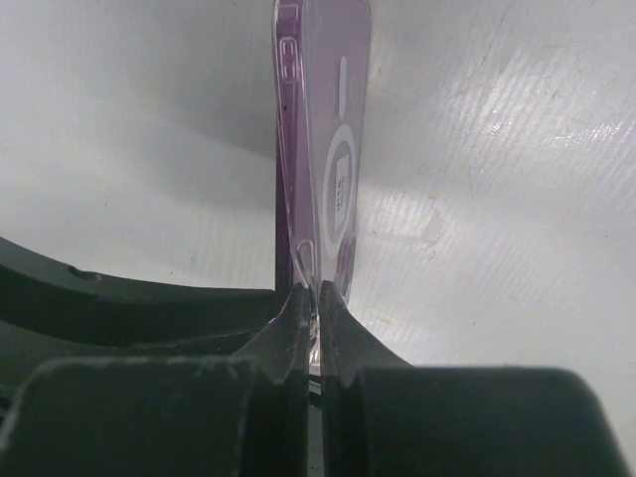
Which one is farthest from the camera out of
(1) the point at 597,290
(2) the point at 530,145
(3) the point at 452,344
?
(3) the point at 452,344

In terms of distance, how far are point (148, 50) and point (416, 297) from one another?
192 millimetres

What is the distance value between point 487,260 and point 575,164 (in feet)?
0.197

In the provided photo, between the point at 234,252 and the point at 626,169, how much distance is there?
20.1 centimetres

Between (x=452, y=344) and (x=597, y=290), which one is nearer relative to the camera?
(x=597, y=290)

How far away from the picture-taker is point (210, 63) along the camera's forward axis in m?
0.190

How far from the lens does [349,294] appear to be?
0.228 m

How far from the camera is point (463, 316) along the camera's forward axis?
8.64 inches

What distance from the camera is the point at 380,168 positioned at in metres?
0.194

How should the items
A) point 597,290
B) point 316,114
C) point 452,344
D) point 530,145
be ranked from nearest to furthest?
1. point 316,114
2. point 530,145
3. point 597,290
4. point 452,344

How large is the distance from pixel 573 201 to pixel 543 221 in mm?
16

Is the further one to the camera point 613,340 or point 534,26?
point 613,340

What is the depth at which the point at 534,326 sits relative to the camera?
21.3cm

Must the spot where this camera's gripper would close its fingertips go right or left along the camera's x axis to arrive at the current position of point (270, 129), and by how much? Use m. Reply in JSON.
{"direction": "left", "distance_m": 0.022}

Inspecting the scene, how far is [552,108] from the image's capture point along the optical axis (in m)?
0.167

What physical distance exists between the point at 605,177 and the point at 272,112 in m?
0.158

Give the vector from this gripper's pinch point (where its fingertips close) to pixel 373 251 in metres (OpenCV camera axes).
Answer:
(0.032, -0.011, 0.065)

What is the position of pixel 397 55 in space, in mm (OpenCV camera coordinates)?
(36, -81, 171)

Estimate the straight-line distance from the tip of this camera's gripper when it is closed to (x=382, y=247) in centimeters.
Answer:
7.4

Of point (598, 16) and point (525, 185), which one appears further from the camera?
point (525, 185)

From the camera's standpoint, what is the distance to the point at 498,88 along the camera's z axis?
0.168 metres

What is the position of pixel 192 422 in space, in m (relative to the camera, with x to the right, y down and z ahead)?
(-0.010, 0.015, 0.031)

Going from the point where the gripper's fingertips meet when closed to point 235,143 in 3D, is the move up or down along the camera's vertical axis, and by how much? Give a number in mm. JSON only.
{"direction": "up", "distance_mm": 68}

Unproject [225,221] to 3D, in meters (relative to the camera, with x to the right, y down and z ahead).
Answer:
(-0.053, -0.011, 0.226)

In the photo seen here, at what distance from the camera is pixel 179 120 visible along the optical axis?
20.5cm

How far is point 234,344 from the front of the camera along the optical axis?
134 millimetres

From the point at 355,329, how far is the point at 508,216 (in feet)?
0.432
